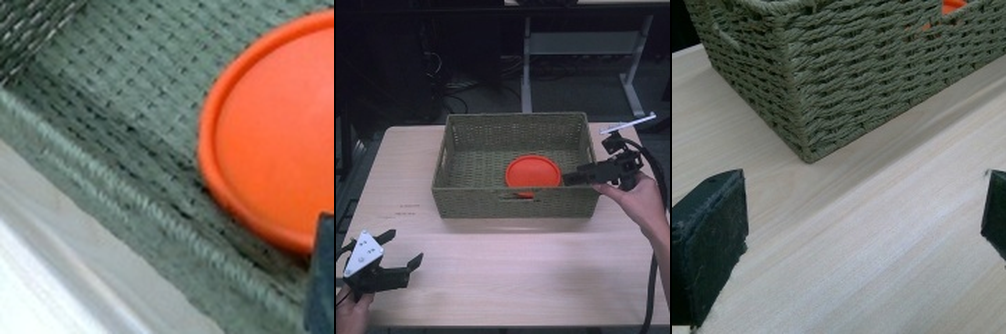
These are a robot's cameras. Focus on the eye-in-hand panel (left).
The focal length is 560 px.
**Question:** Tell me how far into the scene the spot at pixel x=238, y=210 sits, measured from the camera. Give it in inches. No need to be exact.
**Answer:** 11in, roughly.

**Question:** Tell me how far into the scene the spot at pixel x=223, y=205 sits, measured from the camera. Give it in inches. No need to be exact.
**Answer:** 11in, roughly.

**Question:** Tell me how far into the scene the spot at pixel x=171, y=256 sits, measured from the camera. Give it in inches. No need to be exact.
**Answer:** 8in, roughly.

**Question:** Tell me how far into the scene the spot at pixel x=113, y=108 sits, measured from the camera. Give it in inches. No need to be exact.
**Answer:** 15in, roughly.

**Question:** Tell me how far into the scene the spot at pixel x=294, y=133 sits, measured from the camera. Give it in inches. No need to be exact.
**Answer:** 12in, roughly.

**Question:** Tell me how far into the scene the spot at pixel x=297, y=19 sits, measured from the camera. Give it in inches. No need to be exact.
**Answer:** 13in, roughly.

